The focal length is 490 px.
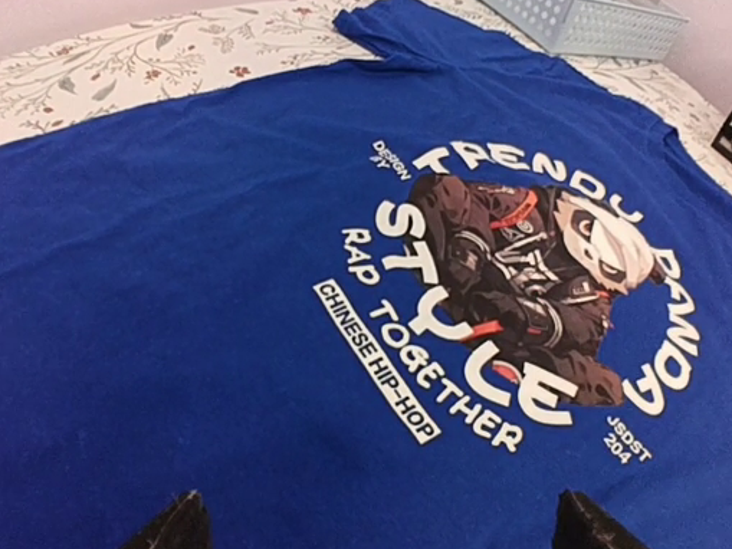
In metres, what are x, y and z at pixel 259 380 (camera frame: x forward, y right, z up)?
(0.206, -0.046, -0.046)

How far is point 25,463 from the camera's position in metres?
0.160

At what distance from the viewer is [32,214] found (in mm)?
237

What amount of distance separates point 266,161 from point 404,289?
119 millimetres

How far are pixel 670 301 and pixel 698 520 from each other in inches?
5.74

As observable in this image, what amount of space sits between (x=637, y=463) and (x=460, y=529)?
10.2 cm

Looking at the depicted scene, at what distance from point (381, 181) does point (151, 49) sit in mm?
248

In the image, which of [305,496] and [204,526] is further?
[305,496]

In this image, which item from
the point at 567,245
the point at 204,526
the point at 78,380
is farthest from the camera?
the point at 567,245

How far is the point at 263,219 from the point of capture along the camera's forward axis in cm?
26.3

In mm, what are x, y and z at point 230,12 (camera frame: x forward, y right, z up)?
(428, -136, 260)

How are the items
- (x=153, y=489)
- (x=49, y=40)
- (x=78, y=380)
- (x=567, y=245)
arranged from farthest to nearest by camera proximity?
1. (x=49, y=40)
2. (x=567, y=245)
3. (x=78, y=380)
4. (x=153, y=489)

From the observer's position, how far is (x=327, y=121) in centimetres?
32.7

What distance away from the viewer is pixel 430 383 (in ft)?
0.721

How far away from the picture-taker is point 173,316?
0.711 feet

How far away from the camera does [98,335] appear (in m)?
0.203

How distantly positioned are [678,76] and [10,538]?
83.6 centimetres

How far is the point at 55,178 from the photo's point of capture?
0.841 ft

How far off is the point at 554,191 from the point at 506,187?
0.035 m

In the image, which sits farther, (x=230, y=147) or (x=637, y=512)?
(x=230, y=147)

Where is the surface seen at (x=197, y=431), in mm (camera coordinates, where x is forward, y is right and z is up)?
(187, -69, -64)

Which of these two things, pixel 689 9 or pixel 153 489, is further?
pixel 689 9

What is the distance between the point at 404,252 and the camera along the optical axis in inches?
10.47
